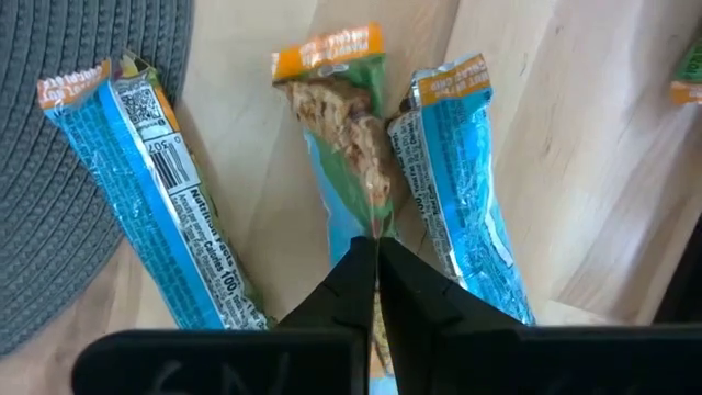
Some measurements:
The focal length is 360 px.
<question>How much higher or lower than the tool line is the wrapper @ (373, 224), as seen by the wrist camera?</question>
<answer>Up 0.3 in.</answer>
